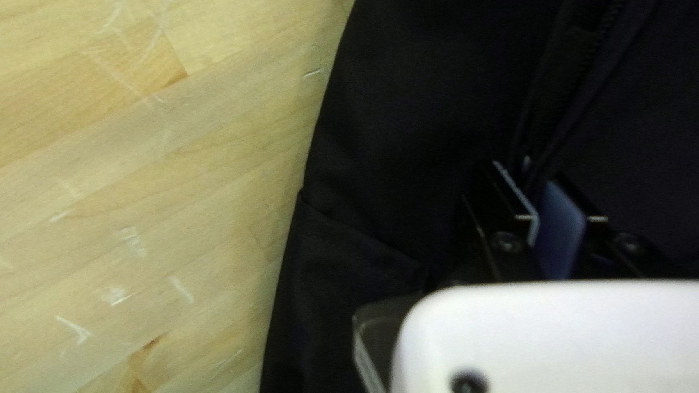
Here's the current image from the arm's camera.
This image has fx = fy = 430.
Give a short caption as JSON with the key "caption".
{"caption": "A robot gripper over black fabric on a wooden table"}
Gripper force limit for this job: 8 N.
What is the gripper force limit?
The gripper force limit is 8 N.
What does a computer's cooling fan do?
It moves air to carry heat away from the components.
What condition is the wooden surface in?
Scratched and marked
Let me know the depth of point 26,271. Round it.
19 centimetres
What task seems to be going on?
Gripping part of a dark fabric item
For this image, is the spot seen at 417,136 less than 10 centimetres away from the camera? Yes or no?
No
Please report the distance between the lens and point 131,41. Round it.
19 centimetres
